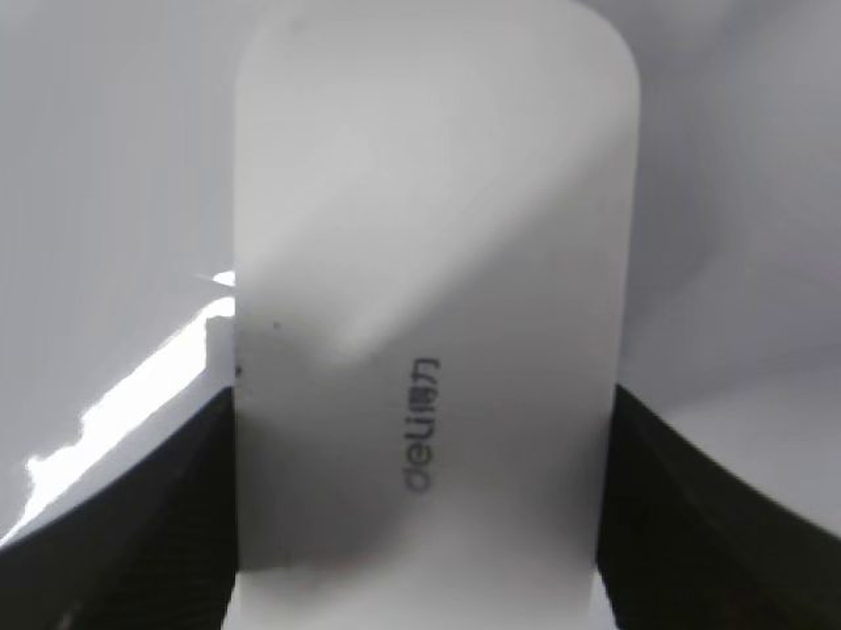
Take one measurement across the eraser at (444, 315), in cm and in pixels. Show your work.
Actual span ≈ 5.9 cm
Edge pixels: (237, 312), (622, 318)
Span in pixels = √((622 - 237)² + (318 - 312)²) = 385 px
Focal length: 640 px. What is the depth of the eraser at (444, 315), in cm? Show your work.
Depth = focal length × actual span / span in pixels = 640 × 5.9 / 385 = 9.8 cm
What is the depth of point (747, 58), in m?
0.129
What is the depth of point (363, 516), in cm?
10.5
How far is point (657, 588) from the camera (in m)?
0.087
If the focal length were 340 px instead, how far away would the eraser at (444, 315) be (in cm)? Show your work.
Depth = focal length × actual span / span in pixels = 340 × 5.9 / 385 = 5.2 cm
